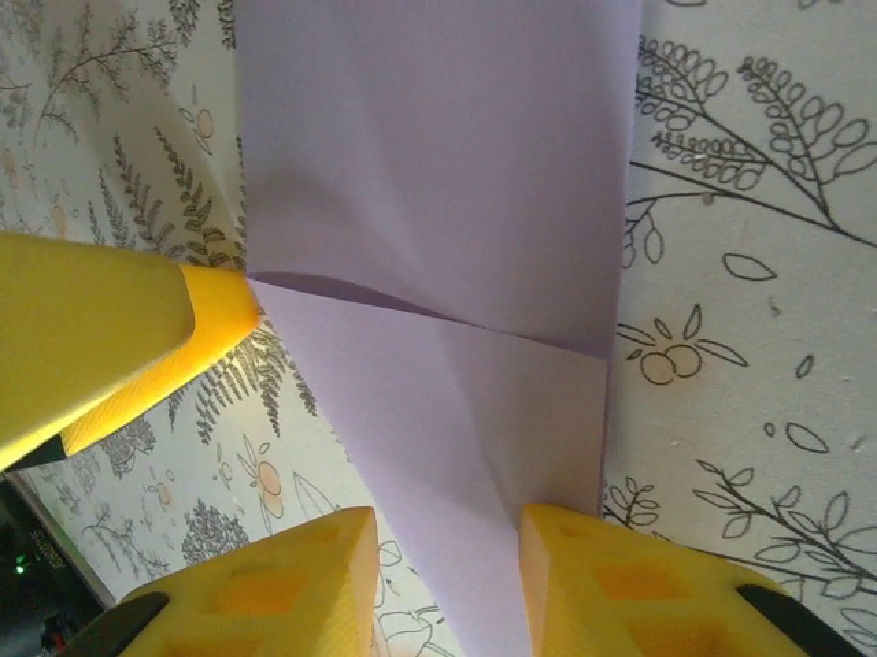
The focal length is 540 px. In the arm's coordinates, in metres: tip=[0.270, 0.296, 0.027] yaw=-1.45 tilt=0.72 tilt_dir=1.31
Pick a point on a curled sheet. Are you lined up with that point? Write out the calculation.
Curled sheet: pixel (436, 147)
Spot straight below the gripper: (489, 503)
Offset right in the image ≈ -0.011 m
Offset up in the image ≈ 0.067 m
Image right, in the arm's axes = (cos(yaw), sin(yaw)) = (cos(-1.45), sin(-1.45)) = (0.121, -0.993)
Image up, in the arm's axes = (-sin(yaw), cos(yaw)) = (0.993, 0.121)
Move = offset right × image right + offset up × image up = -0.011 × (0.121, -0.993) + 0.067 × (0.993, 0.121) = (0.065, 0.019) m
Goal = tip + move = (0.270, 0.296) + (0.065, 0.019) = (0.335, 0.315) m
Length of the move = √(0.065² + 0.019²) = 0.068 m
Lined up (within 0.02 m)? 0.068 ≥ 0.02, so no
